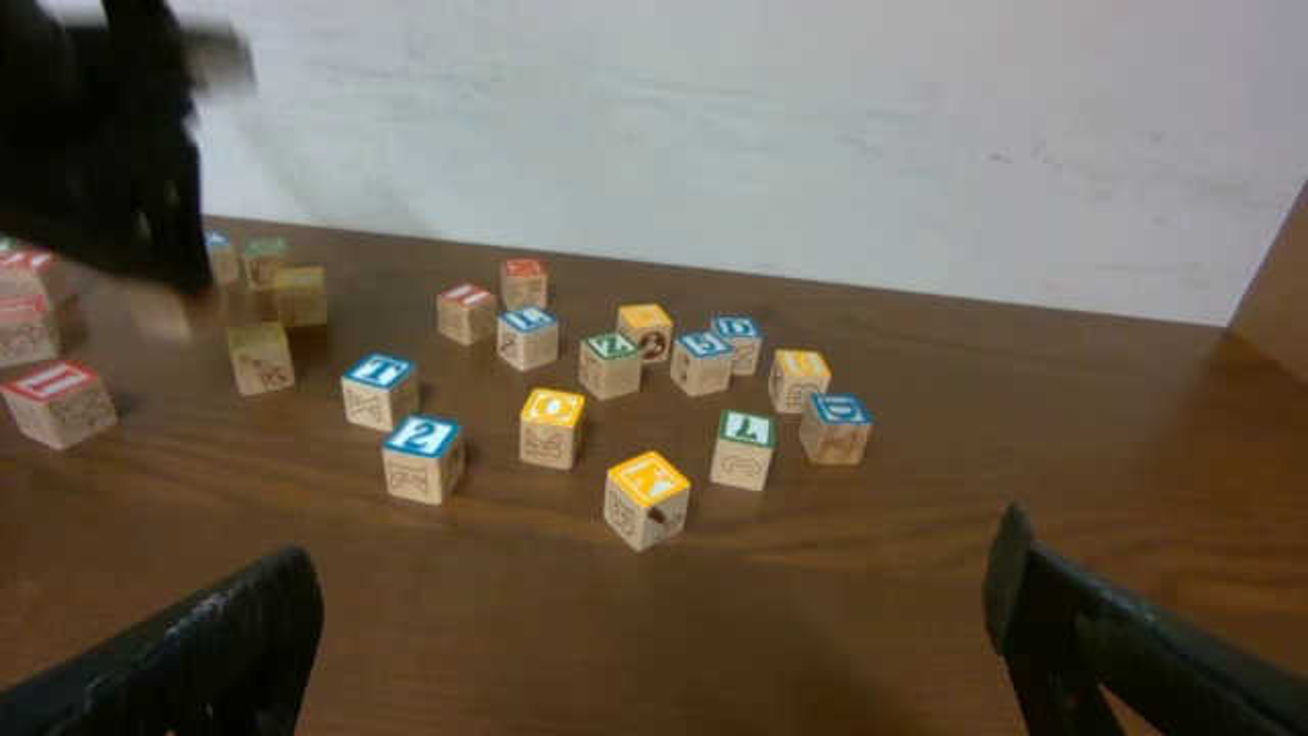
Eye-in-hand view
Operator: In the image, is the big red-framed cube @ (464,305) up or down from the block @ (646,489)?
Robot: up
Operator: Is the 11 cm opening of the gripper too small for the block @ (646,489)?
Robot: no
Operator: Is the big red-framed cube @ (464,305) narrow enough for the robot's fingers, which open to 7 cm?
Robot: yes
